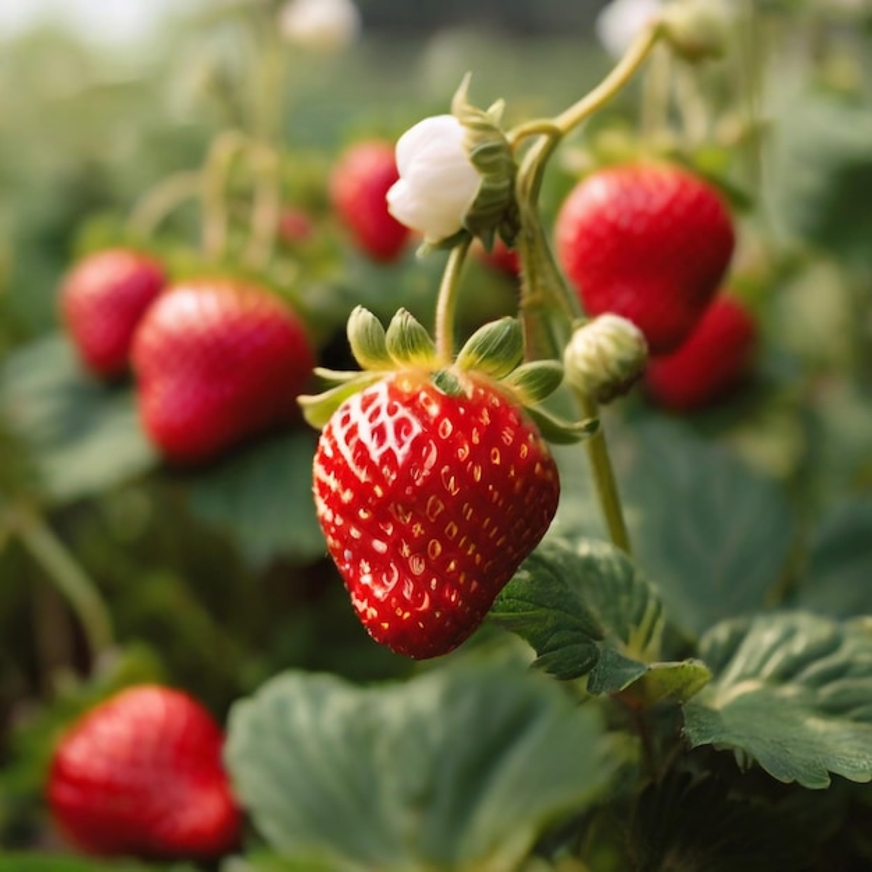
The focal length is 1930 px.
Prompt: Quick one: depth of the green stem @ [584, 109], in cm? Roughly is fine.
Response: Looks like 26 cm.

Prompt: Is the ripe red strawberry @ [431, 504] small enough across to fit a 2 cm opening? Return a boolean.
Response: False

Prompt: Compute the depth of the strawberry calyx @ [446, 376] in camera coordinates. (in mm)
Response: Somewhere near 247 mm.

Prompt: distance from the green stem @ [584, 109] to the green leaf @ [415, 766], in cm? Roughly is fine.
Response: approx 13 cm

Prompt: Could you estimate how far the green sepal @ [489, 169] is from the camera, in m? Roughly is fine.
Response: It's about 0.25 m away.

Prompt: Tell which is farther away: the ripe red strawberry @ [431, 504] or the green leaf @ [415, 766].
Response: That's the green leaf.

